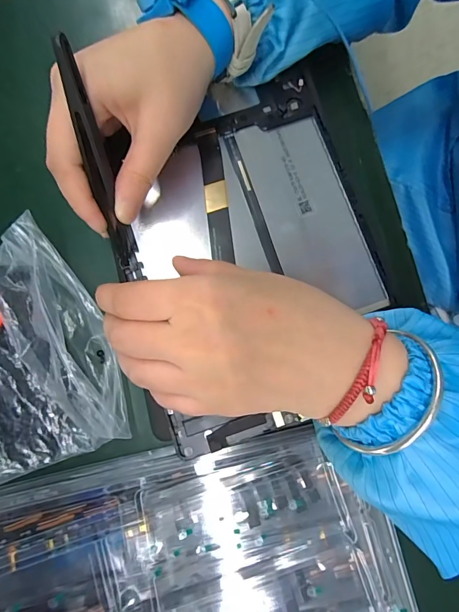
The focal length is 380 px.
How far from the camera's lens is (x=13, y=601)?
0.197m

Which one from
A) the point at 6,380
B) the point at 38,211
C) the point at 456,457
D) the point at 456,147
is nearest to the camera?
the point at 456,457

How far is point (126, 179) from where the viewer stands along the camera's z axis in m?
0.189

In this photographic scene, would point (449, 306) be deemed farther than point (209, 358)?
Yes

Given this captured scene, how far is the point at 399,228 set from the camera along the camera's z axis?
247 mm

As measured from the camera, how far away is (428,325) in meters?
0.193

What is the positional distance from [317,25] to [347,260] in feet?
0.458

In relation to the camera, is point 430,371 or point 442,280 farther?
point 442,280

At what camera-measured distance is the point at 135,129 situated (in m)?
0.185

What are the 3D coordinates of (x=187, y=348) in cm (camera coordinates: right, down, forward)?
(-1.8, 1.8, 16.9)

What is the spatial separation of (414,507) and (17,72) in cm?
36.1

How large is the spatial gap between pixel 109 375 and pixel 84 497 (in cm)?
6.8

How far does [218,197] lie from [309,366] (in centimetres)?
12.3

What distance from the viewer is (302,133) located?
0.770 ft

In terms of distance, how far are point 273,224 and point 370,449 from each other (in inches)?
5.25

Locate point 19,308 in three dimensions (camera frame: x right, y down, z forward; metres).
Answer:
(-0.124, 0.000, 0.223)

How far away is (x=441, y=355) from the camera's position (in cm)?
17.3

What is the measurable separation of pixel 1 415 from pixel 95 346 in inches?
2.60

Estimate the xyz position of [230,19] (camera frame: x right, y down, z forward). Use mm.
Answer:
(1, -152, 193)

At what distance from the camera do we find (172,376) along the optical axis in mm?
179

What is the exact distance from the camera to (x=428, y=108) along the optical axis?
1.358 ft

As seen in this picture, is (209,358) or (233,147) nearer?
(209,358)

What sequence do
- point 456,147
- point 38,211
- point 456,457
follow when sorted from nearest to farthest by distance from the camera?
point 456,457 < point 38,211 < point 456,147
